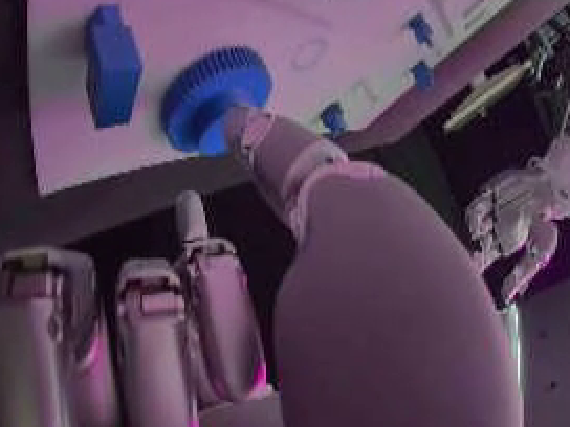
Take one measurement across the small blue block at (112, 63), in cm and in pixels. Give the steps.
True size ≈ 3.3 cm
Edges: (108, 4), (117, 125)
Size in the image = √((117 - 108)² + (125 - 4)²) = 121 px
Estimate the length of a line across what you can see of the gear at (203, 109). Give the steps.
True size ≈ 5.4 cm
Edges: (172, 144), (255, 53)
Size in the image = √((255 - 172)² + (144 - 53)²) = 123 px
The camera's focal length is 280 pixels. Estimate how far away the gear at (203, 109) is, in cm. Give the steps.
Depth = focal length × true size / size in the image = 280 × 5.4 / 123 = 12.3 cm
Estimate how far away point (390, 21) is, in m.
0.170
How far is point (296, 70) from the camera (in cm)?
16.9
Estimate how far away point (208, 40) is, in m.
0.110
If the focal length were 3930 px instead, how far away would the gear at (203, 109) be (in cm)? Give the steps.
Depth = focal length × true size / size in the image = 3930 × 5.4 / 123 = 172.5 cm
